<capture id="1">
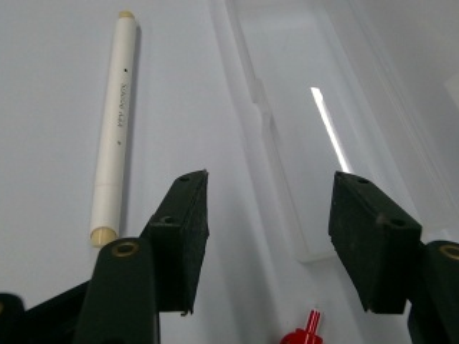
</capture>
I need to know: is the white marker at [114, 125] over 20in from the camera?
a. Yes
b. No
b.

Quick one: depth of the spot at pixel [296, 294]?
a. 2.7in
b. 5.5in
b.

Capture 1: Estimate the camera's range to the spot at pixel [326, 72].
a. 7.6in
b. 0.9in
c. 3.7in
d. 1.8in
a.

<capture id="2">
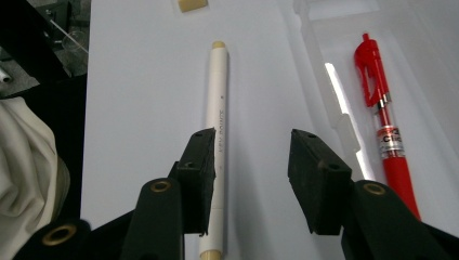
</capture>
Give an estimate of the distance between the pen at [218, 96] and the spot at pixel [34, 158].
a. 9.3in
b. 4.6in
a.

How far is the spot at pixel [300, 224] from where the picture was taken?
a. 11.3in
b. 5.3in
b.

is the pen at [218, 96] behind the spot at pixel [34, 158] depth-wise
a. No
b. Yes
a.

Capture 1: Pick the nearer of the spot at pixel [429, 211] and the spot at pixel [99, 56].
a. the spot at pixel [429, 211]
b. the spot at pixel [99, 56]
a.

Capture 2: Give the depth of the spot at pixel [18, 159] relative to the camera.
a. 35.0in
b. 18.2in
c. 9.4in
c.

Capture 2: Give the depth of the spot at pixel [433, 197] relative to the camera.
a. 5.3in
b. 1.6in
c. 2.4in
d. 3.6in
a.

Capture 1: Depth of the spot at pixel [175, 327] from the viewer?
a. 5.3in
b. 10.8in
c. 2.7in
a.

